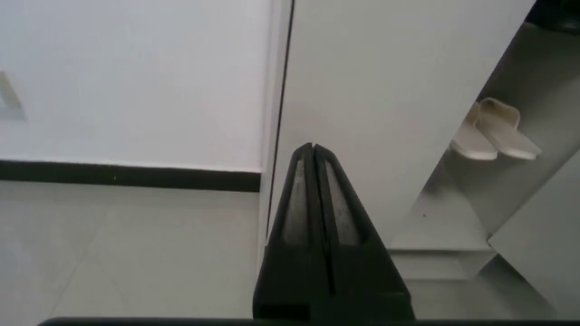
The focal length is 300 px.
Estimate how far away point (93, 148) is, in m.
0.704
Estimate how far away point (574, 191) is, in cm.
46.1
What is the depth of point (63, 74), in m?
0.584
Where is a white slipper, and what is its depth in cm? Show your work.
Position in the image: (498, 121)
Endpoints: (481, 101), (534, 158)
Apparent size = √((534 − 481)² + (158 − 101)²) = 78 px
True size ≈ 13.7 cm
Depth = focal length × true size / apparent size = 300 × 13.7 / 78 = 52.7 cm
